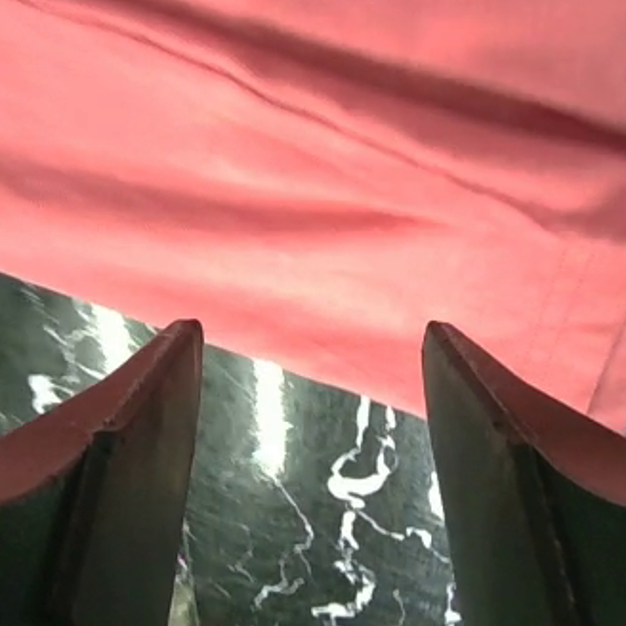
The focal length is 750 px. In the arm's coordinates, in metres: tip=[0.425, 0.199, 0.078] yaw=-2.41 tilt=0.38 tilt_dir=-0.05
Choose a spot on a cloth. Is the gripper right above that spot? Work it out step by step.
Cloth: at (321, 63)
Spot straight below the gripper: (377, 179)
Error right in the picture ~ -0.016 m
Error up in the picture ~ 0.030 m
Picture right, in the arm's axes = (cos(yaw), sin(yaw)) = (cos(-2.41), sin(-2.41)) = (-0.744, -0.668)
Picture up, in the arm's axes = (-sin(yaw), cos(yaw)) = (0.668, -0.744)
Move = error right * picture right + error up * picture up = -0.016 * (-0.744, -0.668) + 0.030 * (0.668, -0.744) = (0.032, -0.012) m
Goal = tip + move = (0.425, 0.199) + (0.032, -0.012) = (0.457, 0.187) m
Length of the move = sqrt(0.032**2 + (-0.012)**2) = 0.034 m
Lined up (within 0.02 m)? 0.034 >= 0.02, so no
